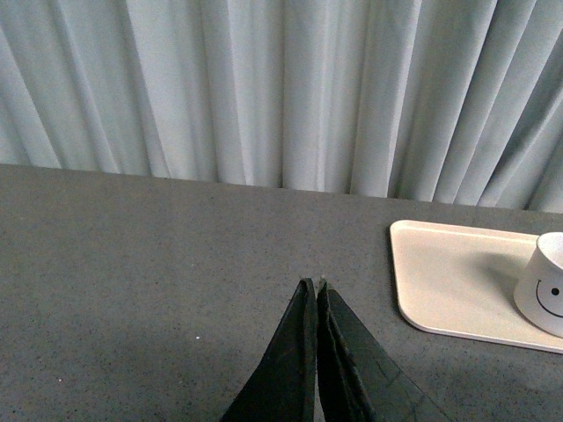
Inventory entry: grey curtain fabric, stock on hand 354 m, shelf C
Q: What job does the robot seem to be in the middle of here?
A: possibly handling a white cup-like object
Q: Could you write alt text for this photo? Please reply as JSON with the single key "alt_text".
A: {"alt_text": "A dark gripper over a dark grey surface, with a white rounded object on a beige tray at the right and a pale curtain behind."}
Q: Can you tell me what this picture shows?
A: A dark gripper reaches over a dark grey surface, where a beige tray with a white, rounded object sits at the right in front of a light grey curtain.
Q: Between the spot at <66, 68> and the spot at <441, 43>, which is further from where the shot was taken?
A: The spot at <66, 68>
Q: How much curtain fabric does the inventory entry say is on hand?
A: 354 m
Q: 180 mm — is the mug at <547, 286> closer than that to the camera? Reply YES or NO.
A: NO
